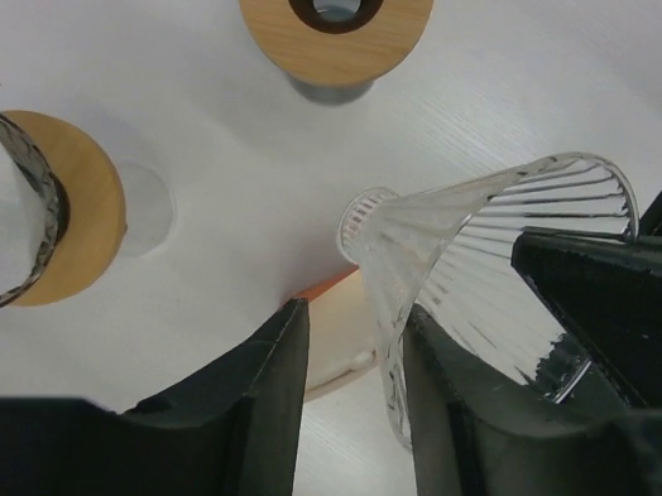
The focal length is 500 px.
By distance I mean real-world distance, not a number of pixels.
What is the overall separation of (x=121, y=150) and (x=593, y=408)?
495 mm

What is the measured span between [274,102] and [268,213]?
0.10m

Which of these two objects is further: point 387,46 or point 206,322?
point 206,322

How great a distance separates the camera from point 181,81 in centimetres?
44.2

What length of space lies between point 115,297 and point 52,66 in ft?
0.69

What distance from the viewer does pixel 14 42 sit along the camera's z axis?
1.450 feet

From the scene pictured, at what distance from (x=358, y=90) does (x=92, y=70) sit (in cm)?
23.5

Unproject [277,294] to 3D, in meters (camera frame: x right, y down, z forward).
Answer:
(-0.049, 0.043, 0.453)

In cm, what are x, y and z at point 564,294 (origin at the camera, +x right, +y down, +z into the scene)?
(7.7, 1.6, 16.0)

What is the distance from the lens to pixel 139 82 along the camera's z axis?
1.453 feet

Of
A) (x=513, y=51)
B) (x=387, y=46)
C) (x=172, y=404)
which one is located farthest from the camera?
(x=513, y=51)

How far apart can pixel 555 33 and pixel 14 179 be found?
1.418 ft

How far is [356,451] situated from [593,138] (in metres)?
0.36

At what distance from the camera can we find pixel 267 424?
0.286 feet

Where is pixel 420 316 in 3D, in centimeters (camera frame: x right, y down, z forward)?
(2.3, 1.8, 12.8)

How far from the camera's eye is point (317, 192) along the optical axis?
446mm

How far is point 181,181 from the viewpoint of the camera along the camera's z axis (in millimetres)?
448

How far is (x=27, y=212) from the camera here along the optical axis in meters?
0.24

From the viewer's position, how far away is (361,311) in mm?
363

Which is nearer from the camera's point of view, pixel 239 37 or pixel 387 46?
pixel 387 46

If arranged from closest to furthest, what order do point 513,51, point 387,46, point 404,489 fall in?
point 387,46, point 513,51, point 404,489

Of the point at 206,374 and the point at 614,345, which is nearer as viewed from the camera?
the point at 206,374

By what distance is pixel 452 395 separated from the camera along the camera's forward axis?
3.11 inches
